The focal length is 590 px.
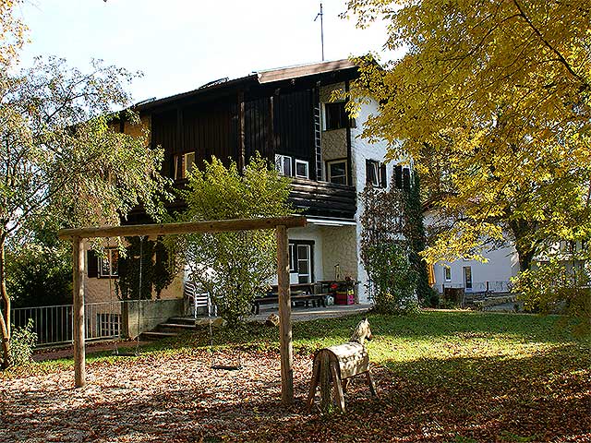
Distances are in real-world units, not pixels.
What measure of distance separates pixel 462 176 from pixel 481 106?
135 inches

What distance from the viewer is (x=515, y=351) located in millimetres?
12438

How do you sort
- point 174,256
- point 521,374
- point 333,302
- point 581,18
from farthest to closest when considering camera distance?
point 333,302
point 174,256
point 521,374
point 581,18

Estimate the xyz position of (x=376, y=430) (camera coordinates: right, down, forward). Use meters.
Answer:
(0.94, 2.43, 6.81)

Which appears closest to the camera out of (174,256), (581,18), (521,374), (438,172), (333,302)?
(581,18)

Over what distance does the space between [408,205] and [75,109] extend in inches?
650

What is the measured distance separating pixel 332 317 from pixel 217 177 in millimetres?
5654

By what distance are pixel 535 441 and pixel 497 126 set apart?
4.77 meters

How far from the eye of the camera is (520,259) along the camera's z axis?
21406 millimetres

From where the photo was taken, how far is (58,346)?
16.2 meters

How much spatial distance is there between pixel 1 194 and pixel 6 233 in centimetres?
99

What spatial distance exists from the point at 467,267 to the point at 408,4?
116 ft

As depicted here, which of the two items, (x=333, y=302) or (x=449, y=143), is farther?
(x=333, y=302)

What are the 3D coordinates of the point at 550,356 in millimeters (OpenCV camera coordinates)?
(4994, 2646, 11461)

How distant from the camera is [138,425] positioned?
7297mm

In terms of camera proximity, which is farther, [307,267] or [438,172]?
[438,172]

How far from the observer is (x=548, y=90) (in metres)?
8.15

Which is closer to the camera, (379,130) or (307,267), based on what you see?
(379,130)

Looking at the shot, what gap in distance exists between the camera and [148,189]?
14.7m

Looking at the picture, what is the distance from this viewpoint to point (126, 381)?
10.3 metres

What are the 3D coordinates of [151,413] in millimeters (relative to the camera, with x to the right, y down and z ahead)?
(-1933, 2579, 7887)

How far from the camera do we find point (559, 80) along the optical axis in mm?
8125

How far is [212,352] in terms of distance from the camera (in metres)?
13.2
